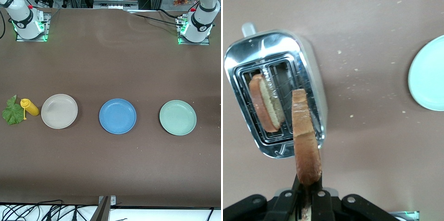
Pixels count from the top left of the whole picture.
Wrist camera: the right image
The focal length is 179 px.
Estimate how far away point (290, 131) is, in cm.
36.3
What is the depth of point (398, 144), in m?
0.56
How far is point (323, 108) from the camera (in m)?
0.40
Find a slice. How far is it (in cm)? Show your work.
Position in the image: (305, 138)
Endpoints: (293, 139), (315, 136)
Apparent span = sqrt((315 - 293)**2 + (139 - 136)**2) = 22 px
Physical span ~ 1.8 cm
Distance = focal length * physical span / apparent span = 179 * 1.8 / 22 = 14.6 cm
